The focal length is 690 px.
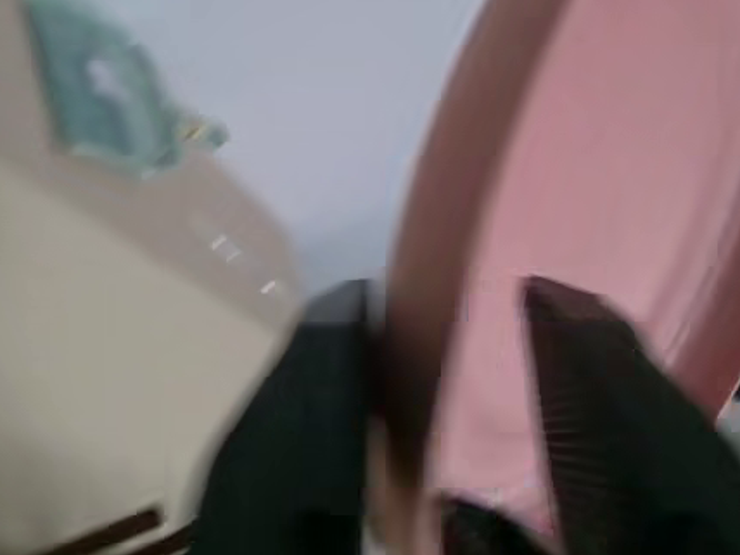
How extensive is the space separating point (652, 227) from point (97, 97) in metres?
0.437

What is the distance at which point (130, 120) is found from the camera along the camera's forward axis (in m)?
0.525

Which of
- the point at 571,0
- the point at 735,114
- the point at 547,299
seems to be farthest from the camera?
the point at 735,114

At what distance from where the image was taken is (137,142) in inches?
20.61

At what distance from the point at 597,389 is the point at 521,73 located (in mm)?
34

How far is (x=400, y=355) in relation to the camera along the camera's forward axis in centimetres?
7.8

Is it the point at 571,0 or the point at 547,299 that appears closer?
the point at 571,0

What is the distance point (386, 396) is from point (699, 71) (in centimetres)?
13.3

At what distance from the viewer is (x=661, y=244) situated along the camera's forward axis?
18.8 centimetres

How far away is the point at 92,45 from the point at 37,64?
61 mm

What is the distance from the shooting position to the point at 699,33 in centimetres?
15.4

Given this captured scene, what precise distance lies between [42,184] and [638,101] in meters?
0.369

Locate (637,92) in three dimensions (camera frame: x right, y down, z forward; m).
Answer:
(0.059, -0.041, 0.147)

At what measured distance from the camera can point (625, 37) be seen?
133 millimetres

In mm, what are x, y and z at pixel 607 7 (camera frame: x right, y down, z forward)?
(45, -51, 124)

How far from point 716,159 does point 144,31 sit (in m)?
0.513

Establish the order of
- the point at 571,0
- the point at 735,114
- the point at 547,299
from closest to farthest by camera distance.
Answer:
the point at 571,0 < the point at 547,299 < the point at 735,114

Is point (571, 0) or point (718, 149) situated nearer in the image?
point (571, 0)

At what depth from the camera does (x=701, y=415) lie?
0.225 ft

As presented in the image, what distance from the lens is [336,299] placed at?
88mm

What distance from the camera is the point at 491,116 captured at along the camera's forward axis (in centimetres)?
7.1

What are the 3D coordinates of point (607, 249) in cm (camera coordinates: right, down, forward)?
(5.8, -0.7, 16.4)
